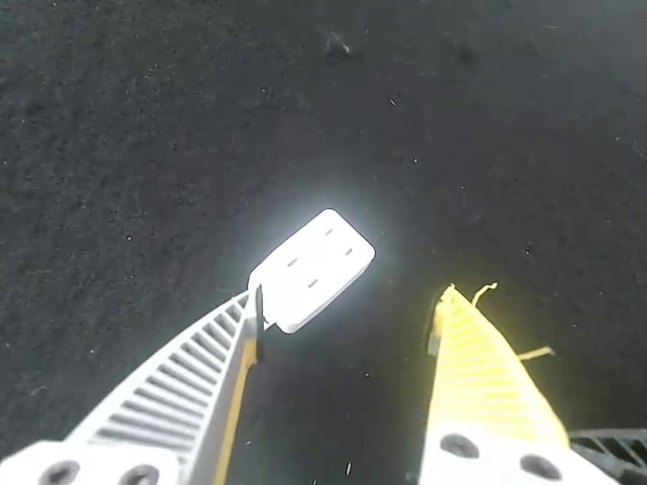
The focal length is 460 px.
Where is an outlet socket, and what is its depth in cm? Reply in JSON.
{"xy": [311, 269], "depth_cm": 18.2}
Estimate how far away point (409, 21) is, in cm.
30.7
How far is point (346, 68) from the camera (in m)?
0.28
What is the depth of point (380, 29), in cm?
29.9
